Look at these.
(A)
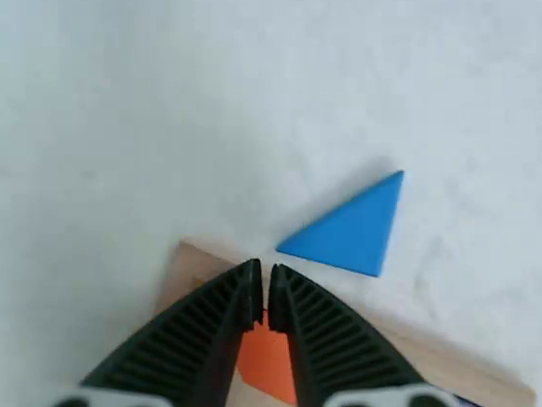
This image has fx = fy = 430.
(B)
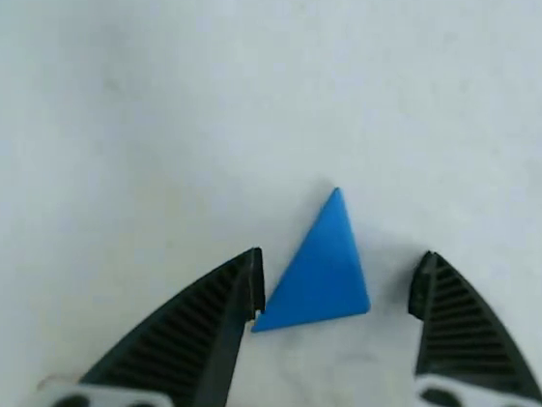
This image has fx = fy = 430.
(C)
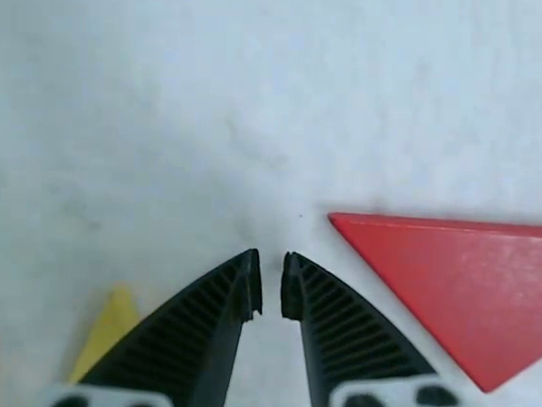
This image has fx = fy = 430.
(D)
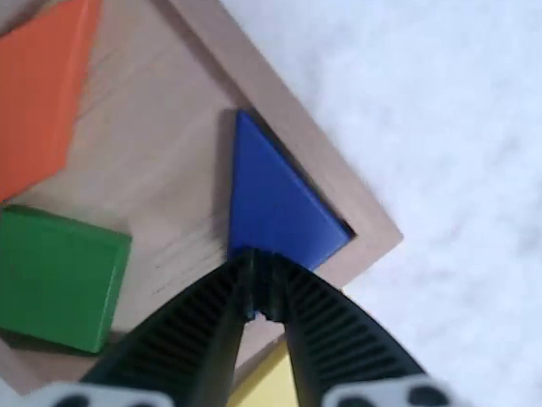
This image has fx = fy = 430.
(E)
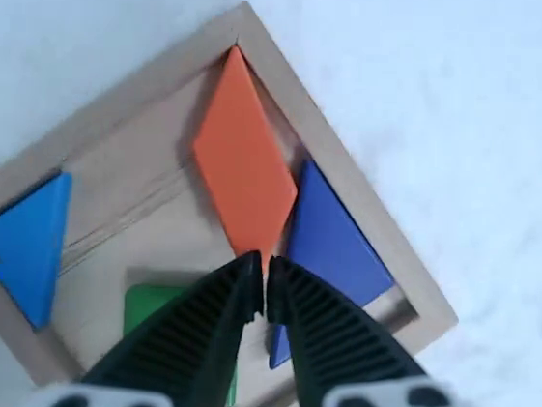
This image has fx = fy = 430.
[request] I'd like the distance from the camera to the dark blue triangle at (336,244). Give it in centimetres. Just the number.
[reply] 13.9
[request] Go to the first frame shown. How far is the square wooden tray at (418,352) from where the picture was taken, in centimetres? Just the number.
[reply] 14.2
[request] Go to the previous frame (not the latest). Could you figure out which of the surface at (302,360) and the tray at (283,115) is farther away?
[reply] tray at (283,115)
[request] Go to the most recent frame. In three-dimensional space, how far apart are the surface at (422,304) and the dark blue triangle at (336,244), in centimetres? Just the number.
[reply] 3.4
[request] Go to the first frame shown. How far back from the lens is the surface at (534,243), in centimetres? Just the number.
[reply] 13.4
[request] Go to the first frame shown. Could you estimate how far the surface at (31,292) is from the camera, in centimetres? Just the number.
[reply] 16.5
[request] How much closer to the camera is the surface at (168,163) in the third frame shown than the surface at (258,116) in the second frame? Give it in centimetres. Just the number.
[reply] 2.3
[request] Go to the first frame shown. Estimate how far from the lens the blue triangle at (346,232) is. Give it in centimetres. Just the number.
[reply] 14.3
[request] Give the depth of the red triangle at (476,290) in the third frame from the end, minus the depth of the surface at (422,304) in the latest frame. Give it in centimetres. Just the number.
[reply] -2.4
